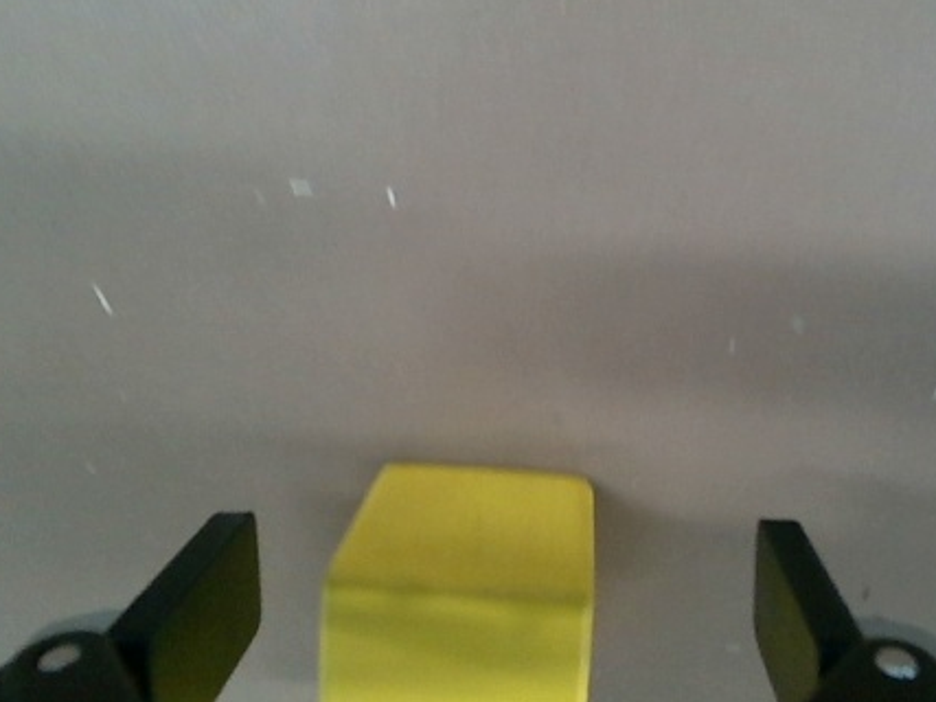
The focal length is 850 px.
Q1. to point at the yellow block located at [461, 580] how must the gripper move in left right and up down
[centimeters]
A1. 1.0 left and 0.5 down

